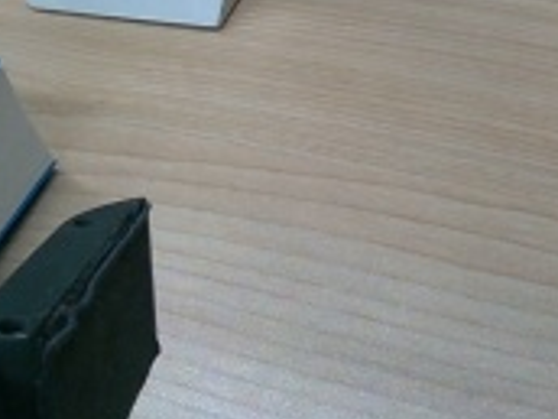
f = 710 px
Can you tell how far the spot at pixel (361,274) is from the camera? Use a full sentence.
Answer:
Looking through the camera, the spot at pixel (361,274) is about 168 millimeters away.
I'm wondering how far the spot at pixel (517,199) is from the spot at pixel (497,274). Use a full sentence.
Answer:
The Euclidean distance from the spot at pixel (497,274) to the spot at pixel (517,199) measures 22 millimeters.
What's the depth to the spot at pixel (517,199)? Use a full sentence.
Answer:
The picture puts the spot at pixel (517,199) at a depth of 171 millimeters.
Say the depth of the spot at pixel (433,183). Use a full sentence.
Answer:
From where the picture was taken, the spot at pixel (433,183) is about 179 millimeters away.
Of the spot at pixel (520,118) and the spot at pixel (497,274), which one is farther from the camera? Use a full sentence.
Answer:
Of the spot at pixel (497,274) and the spot at pixel (520,118), the more remote from the camera is the spot at pixel (520,118).
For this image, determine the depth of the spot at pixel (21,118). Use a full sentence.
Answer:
The camera's distance to the spot at pixel (21,118) comes out to 188 millimeters.
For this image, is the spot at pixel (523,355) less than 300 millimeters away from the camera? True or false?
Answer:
true
